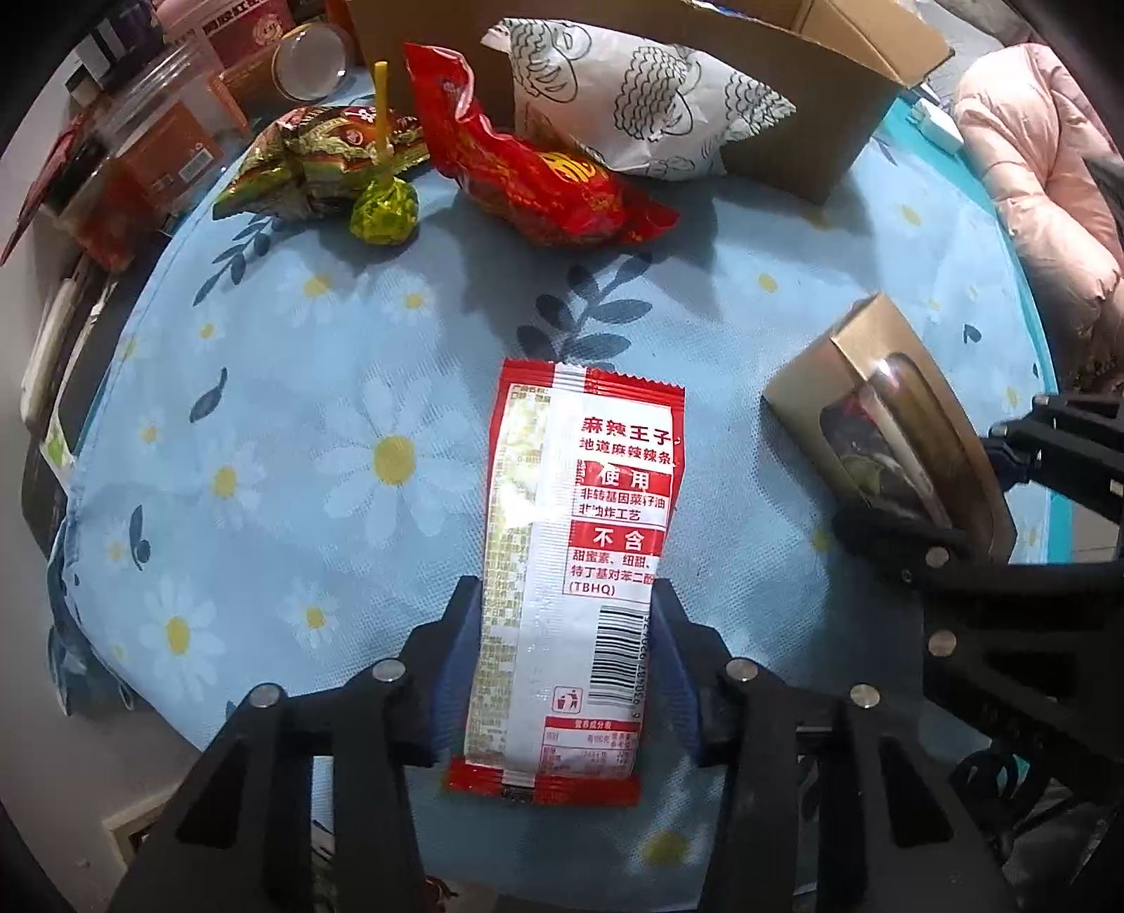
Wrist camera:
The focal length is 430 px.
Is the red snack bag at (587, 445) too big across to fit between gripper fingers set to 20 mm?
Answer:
Yes
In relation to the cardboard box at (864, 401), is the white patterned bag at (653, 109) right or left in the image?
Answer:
Left
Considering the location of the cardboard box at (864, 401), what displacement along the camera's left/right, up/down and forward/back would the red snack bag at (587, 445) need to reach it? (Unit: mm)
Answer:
73 mm right, 11 mm up, 30 mm back
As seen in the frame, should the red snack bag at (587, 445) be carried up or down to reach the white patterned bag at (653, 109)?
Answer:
Up
